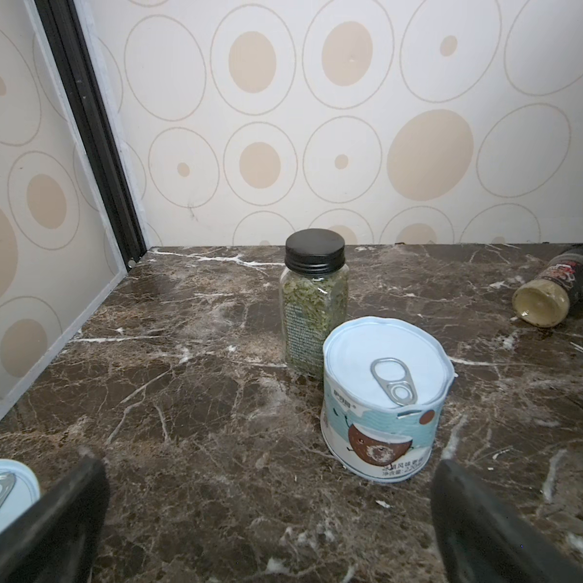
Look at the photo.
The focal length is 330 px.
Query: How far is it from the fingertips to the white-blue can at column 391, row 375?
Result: around 11.9 cm
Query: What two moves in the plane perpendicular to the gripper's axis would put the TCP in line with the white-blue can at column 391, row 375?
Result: right by 7.3 cm / down by 3.8 cm
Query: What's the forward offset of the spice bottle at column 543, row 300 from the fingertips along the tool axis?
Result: around 18.9 cm
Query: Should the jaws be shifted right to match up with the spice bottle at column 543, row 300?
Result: yes
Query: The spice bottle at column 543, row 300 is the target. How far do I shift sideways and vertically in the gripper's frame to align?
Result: right by 24.5 cm / down by 4.7 cm
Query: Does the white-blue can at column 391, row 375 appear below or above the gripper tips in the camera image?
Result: above
